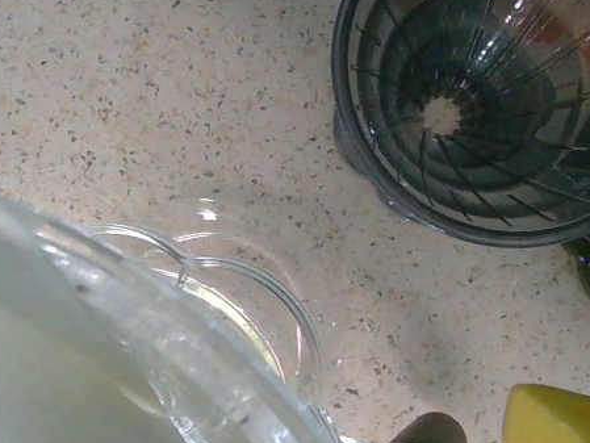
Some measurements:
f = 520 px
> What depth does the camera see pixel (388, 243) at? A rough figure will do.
It's roughly 228 millimeters from the lens.
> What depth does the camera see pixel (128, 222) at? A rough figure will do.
It's roughly 229 millimeters from the lens.
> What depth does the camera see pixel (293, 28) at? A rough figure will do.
It's roughly 228 millimeters from the lens.
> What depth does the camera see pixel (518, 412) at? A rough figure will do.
It's roughly 91 millimeters from the lens.
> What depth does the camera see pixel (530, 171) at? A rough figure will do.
It's roughly 177 millimeters from the lens.
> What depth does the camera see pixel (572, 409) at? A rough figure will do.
It's roughly 79 millimeters from the lens.
